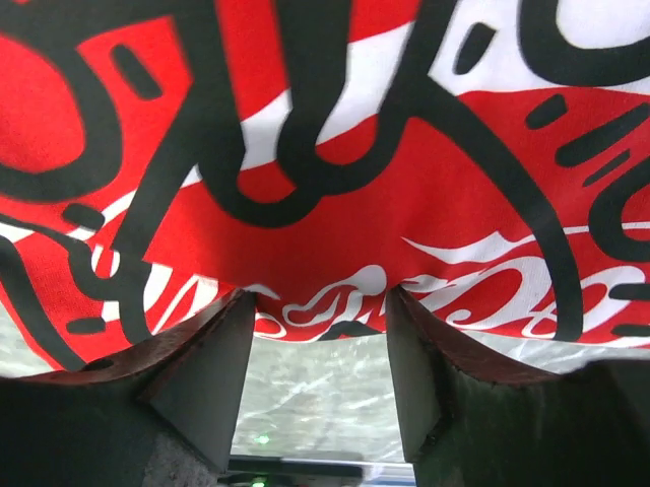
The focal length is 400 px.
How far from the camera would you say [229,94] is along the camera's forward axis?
9.6 cm

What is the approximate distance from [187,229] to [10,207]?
0.172 ft

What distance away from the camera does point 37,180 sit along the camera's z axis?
112 millimetres

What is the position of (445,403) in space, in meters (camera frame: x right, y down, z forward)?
(0.019, 0.027, 0.067)

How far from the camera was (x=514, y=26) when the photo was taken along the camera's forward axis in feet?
0.279

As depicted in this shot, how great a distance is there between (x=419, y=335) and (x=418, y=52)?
0.212ft

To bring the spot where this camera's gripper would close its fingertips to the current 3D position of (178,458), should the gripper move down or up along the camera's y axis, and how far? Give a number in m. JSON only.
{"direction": "down", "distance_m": 0.024}

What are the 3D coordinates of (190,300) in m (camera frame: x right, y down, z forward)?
(-0.052, 0.022, 0.146)

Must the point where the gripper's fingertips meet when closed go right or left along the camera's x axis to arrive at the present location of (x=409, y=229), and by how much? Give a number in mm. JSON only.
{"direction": "right", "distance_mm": 29}

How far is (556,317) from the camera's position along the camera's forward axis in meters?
0.152

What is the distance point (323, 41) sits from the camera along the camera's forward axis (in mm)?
87

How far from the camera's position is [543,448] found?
4.2 centimetres

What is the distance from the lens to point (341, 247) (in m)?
0.127

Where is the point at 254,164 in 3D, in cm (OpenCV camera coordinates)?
(-2.1, -2.1, 10.9)

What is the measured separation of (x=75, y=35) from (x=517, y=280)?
144 millimetres

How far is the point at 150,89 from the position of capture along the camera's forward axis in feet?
0.315

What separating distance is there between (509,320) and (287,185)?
0.324 feet

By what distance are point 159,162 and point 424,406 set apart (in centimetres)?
9.1

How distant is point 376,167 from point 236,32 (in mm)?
48

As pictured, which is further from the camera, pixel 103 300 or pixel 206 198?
pixel 103 300

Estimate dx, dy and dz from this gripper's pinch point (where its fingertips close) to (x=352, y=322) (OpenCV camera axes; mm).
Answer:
(13, 13, 7)

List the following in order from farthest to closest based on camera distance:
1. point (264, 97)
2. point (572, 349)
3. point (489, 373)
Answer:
point (572, 349) → point (264, 97) → point (489, 373)

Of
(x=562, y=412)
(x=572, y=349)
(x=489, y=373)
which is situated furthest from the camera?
(x=572, y=349)

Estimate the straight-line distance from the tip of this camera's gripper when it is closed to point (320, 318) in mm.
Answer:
11

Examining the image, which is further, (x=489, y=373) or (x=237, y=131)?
(x=237, y=131)

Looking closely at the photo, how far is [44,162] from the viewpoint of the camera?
10.8 centimetres

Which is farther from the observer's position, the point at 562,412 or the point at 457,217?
the point at 457,217
